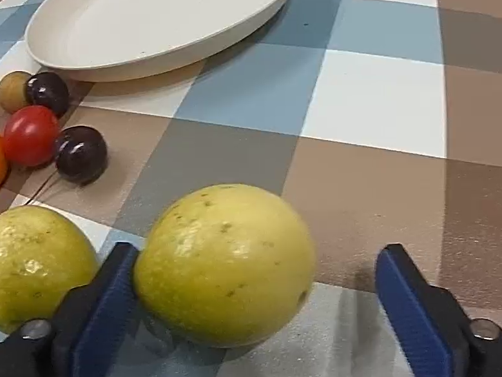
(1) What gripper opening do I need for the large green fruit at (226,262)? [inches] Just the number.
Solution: 2.0
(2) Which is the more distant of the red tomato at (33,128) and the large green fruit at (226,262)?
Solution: red tomato
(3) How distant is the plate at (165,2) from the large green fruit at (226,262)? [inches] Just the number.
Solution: 9.9
